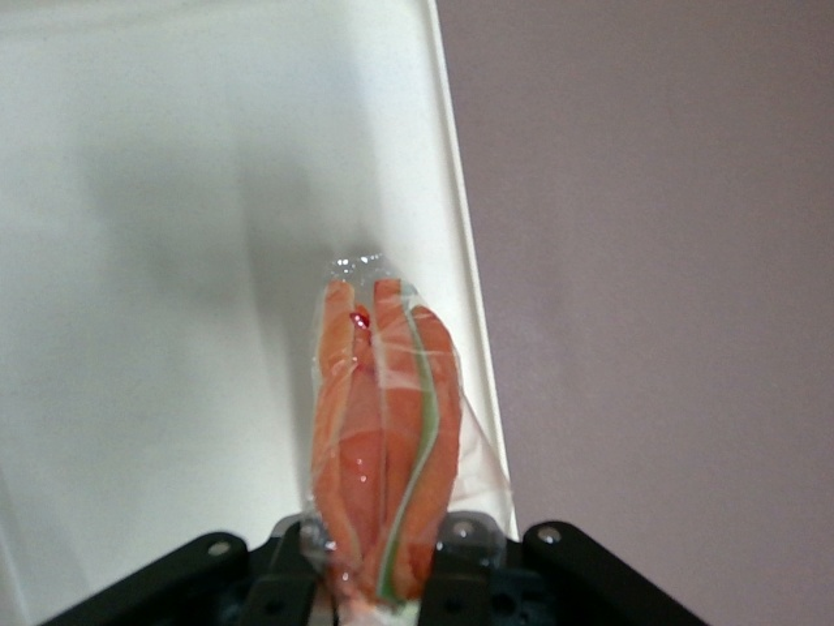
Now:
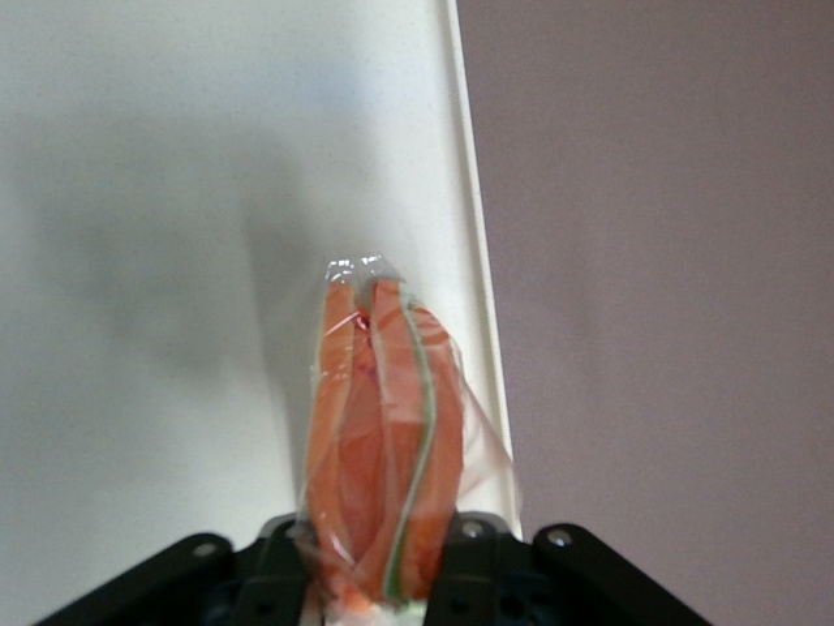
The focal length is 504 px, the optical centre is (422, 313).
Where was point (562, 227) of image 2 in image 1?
[537, 212]
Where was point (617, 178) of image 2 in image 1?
[583, 169]
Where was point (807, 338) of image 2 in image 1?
[763, 305]
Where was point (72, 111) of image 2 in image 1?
[140, 130]
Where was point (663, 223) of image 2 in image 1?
[626, 206]
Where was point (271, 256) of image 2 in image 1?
[295, 241]
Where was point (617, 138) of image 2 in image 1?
[582, 135]
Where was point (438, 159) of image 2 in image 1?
[430, 158]
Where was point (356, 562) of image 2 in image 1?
moved
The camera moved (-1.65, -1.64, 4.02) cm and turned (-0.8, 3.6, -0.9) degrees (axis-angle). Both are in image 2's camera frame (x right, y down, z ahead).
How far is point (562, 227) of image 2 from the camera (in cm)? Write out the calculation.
Same point in image 1: (537, 212)
Lens distortion: small
Corrected for the turn = (537, 212) rotated by (0.8, -3.6, 0.9) degrees = (506, 208)
Disparity in x = 506 - 562 = -56 px
Pixels from centre = 506 - 422 = 84 px
Depth = (focal length * move right - pixels from centre * move ahead) / disparity = (504 * (-1.65) - 84 * 4.02) / (-56) = (-831.6 - 337.68) / (-56) = -1169.28 / (-56) = 20.9 cm
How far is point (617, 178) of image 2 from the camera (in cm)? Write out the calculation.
Same point in image 1: (583, 169)
Lens distortion: small
Corrected for the turn = (583, 169) rotated by (0.8, -3.6, 0.9) degrees = (552, 166)
Disparity in x = 552 - 617 = -65 px
Pixels from centre = 552 - 422 = 130 px
Depth = (focal length * move right - pixels from centre * move ahead) / disparity = (504 * (-1.65) - 130 * 4.02) / (-65) = (-831.6 - 522.6) / (-65) = -1354.2 / (-65) = 20.8 cm
